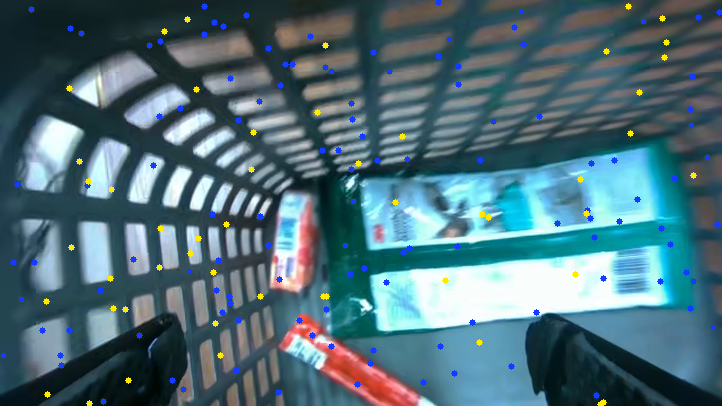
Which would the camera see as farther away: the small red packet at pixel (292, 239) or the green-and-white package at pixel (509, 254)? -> the green-and-white package
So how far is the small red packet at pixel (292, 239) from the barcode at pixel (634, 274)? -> 28.5cm
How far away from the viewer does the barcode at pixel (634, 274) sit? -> 30.6cm
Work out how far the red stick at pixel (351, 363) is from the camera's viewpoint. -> 31.0cm
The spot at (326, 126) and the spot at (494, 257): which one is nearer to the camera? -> the spot at (326, 126)
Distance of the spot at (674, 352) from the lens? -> 30.0cm
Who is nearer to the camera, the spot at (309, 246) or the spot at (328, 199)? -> the spot at (309, 246)
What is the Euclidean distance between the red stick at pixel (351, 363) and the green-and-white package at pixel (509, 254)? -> 16.4cm
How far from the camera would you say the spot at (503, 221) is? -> 31.5cm
